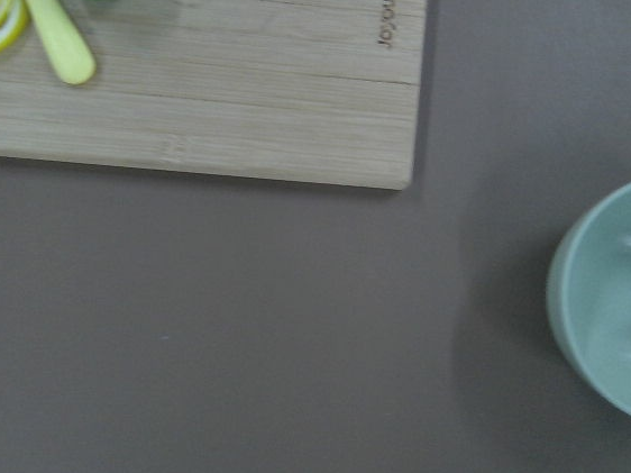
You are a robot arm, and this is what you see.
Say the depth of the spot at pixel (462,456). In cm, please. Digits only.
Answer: 31.8
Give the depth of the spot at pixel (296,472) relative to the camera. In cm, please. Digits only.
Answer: 31.2
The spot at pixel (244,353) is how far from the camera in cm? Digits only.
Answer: 31.7
